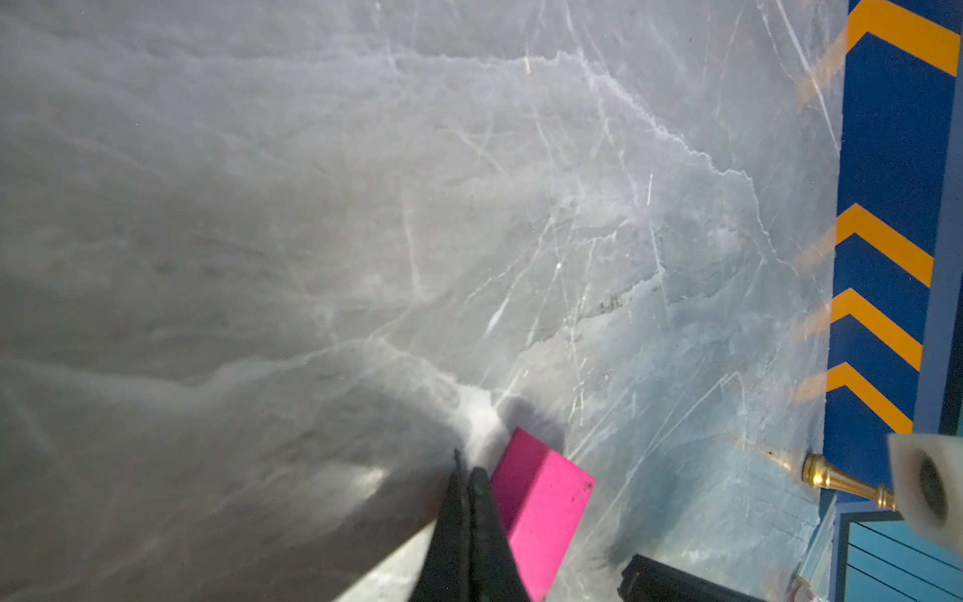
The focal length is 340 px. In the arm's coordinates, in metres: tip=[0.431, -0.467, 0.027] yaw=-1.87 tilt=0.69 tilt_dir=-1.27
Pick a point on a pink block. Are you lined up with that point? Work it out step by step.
Pink block: at (543, 490)
Where the gripper would land if lowered straight down: (461, 476)
Gap right in the picture ~ 0.020 m
Gap up in the picture ~ -0.005 m
Picture right, in the arm's axes = (cos(yaw), sin(yaw)) = (cos(-1.87), sin(-1.87)) = (-0.295, -0.956)
Picture up, in the arm's axes = (-sin(yaw), cos(yaw)) = (0.956, -0.295)
Move = gap right * picture right + gap up * picture up = 0.020 * (-0.295, -0.956) + (-0.005) * (0.956, -0.295) = (-0.011, -0.018) m
Goal = tip + move = (0.431, -0.467) + (-0.011, -0.018) = (0.420, -0.485) m
Length of the move = sqrt((-0.011)**2 + (-0.018)**2) = 0.021 m
Lined up (within 0.02 m)? 0.021 >= 0.02, so no
